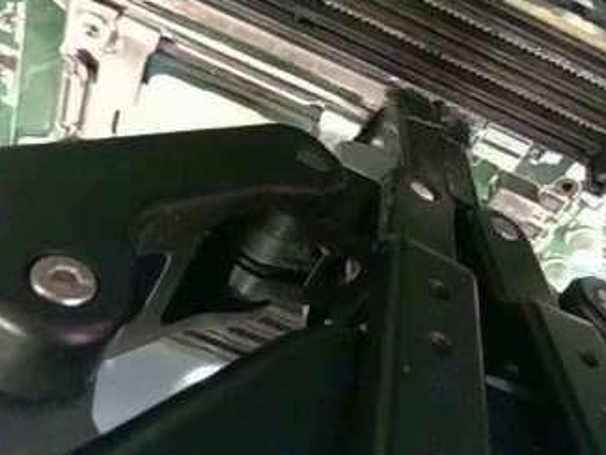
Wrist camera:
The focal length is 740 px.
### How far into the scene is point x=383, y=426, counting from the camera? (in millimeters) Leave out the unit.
68

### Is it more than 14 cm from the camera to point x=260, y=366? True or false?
false

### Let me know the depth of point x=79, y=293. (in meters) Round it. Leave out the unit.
0.07

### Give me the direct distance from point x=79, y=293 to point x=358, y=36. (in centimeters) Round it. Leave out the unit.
10

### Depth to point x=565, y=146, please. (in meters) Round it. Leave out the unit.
0.16

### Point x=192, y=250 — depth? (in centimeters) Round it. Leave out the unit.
10

